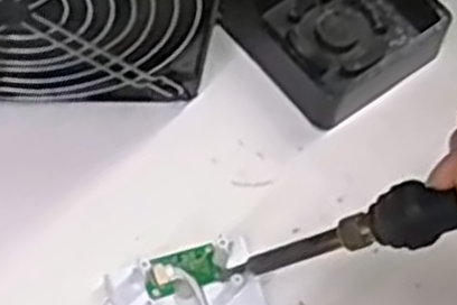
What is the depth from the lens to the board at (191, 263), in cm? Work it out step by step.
Edges: (145, 280), (226, 258)
True size across the view: about 3.3 cm
Apparent size = sqrt((226 - 145)^2 + (280 - 258)^2) = 84 px
Focal length: about 900 px
Distance from the camera = focal length * true size / apparent size = 900 * 3.3 / 84 = 35.4 cm
